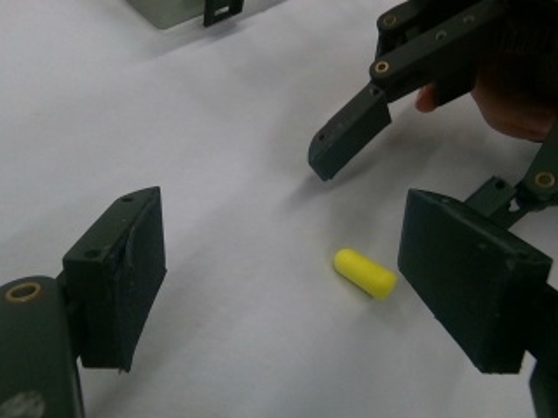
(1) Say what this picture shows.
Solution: A small yellow cylinder, which looks like a foam earplug, lies on a white surface near dark gripper fingers.
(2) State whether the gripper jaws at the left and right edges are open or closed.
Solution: The gripper jaws are open.
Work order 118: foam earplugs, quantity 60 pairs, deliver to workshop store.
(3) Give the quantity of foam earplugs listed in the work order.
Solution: The work order lists 60 pairs.
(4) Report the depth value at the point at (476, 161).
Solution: 24.2 cm
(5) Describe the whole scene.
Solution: A pair of dark gripper jaws reaches in from the left and right over a plain white surface, with a small yellow cylinder lying near the right jaw. Another dark mechanical finger comes in from the upper right, where part of a person's hand is also visible. Part of a greyish-green object with a black piece beside it shows at the top edge.
